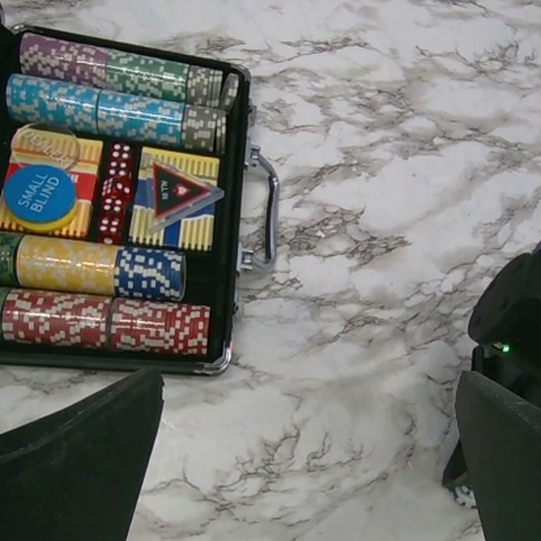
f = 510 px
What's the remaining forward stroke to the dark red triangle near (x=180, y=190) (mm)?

About 274mm along the axis.

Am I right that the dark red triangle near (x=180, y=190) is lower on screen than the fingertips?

No.

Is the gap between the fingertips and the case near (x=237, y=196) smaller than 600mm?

yes

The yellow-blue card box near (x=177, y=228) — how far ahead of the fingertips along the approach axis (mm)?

Approx. 248mm.

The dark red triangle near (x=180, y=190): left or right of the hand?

Looks like left.

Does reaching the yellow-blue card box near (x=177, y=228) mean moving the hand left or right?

Left, that's it.

